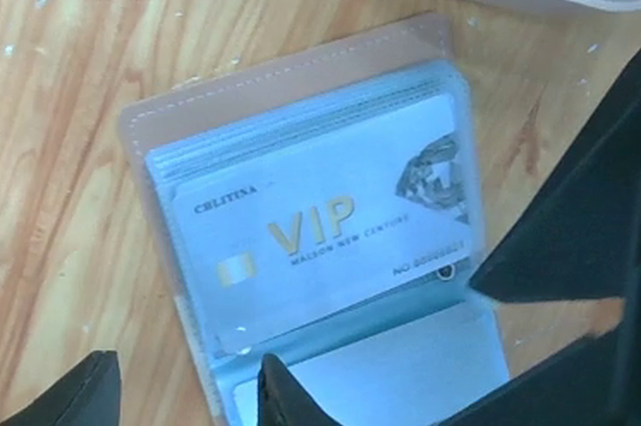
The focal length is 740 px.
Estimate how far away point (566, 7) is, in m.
0.201
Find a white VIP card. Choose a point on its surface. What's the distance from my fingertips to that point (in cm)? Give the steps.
Where the fingertips would meet: at (181, 371), depth: about 14.9 cm
White VIP card: at (317, 225), depth: about 21.6 cm
Ahead = object depth - fingertip depth = 21.6 - 14.9 = 6.7 cm
Right of the fingertips: about 3.7 cm
Down from the fingertips: about -3.4 cm
Straight-line distance = sqrt(ahead^2 + right^2 + down^2) = sqrt(6.7^2 + 3.7^2 + (-3.4)^2) = 8.4 cm
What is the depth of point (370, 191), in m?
0.216
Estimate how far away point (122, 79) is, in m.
0.210
